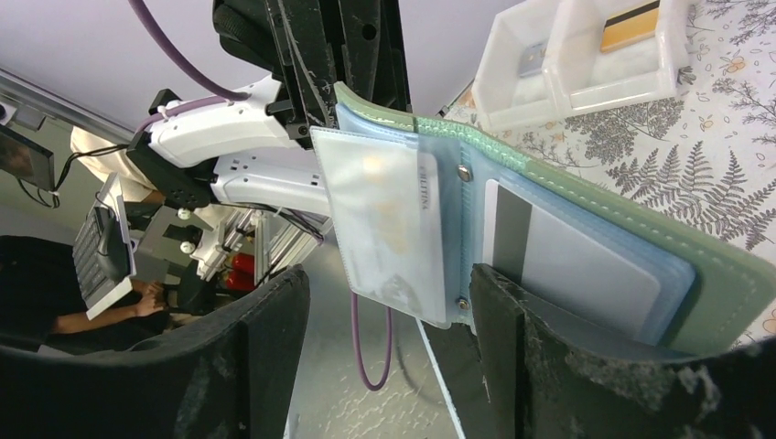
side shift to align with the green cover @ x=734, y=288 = 7 centimetres right.
